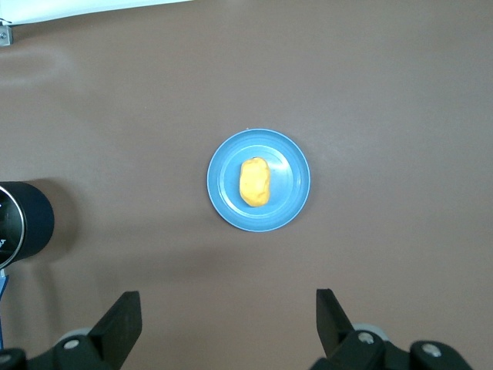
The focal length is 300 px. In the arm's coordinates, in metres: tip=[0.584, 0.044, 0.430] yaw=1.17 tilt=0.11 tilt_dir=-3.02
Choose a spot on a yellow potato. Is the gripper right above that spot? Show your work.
Yellow potato: at (256, 171)
Where the gripper would land: (253, 212)
Offset right in the image: about 0.008 m
Offset up in the image: about 0.079 m
Image right, in the arm's axes = (cos(yaw), sin(yaw)) = (cos(1.17), sin(1.17)) = (0.390, 0.921)
Image up, in the arm's axes = (-sin(yaw), cos(yaw)) = (-0.921, 0.390)
Move = offset right * image right + offset up * image up = 0.008 * (0.390, 0.921) + 0.079 * (-0.921, 0.390) = (-0.070, 0.038) m
New position = tip + move = (0.584, 0.044) + (-0.070, 0.038) = (0.514, 0.082) m
Distance to move = sqrt((-0.070)^2 + 0.038^2) = 0.080 m
Lined up (within 0.02 m)? 0.080 >= 0.02, so no
